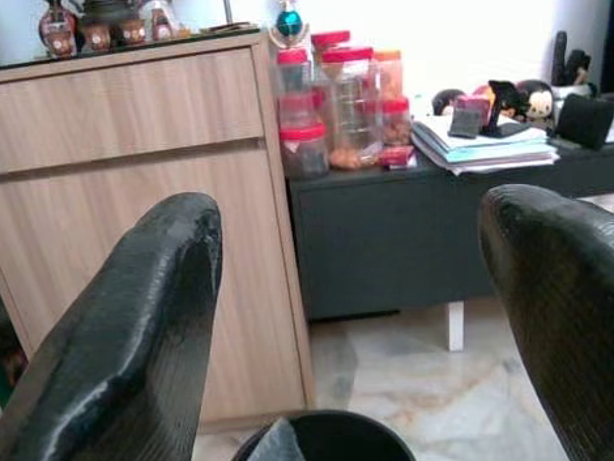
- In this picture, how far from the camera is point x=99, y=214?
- Around 94.9 centimeters
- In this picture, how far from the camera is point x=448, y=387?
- Around 128.7 centimeters
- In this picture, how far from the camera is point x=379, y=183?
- Around 110.2 centimeters
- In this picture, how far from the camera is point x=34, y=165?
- Around 91.0 centimeters
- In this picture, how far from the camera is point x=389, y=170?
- Around 112.4 centimeters
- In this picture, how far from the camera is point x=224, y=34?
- Around 86.3 centimeters
